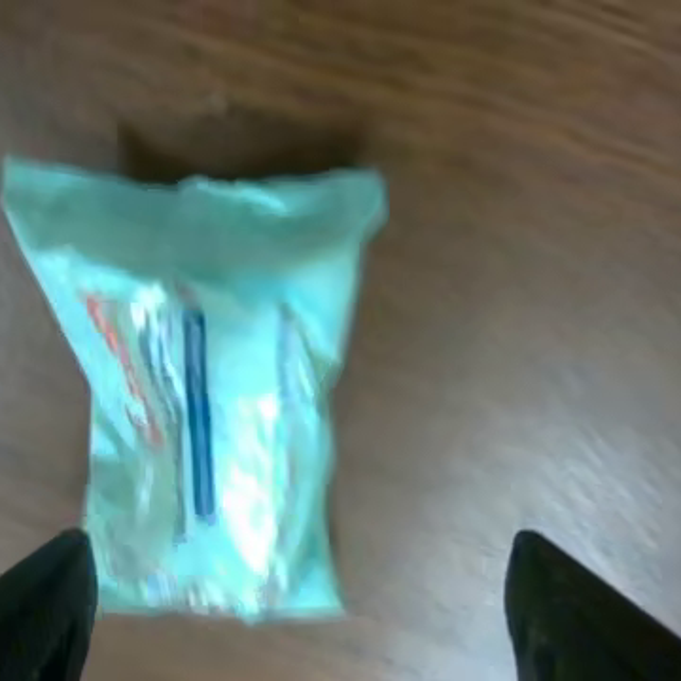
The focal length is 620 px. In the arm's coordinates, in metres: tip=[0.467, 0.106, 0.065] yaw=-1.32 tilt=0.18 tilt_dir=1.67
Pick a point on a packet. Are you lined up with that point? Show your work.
Packet: pixel (195, 273)
Where the gripper would land: (343, 369)
Gap right in the image: about -0.028 m
Gap up in the image: about 0.032 m
Image right, in the arm's axes = (cos(yaw), sin(yaw)) = (cos(-1.32), sin(-1.32)) = (0.248, -0.969)
Image up, in the arm's axes = (-sin(yaw), cos(yaw)) = (0.969, 0.248)
Move = gap right * image right + gap up * image up = -0.028 * (0.248, -0.969) + 0.032 * (0.969, 0.248) = (0.024, 0.035) m
New position = tip + move = (0.467, 0.106) + (0.024, 0.035) = (0.491, 0.141) m
Length of the move = sqrt(0.024^2 + 0.035^2) = 0.042 m
Lined up (within 0.02 m)? 0.042 >= 0.02, so no
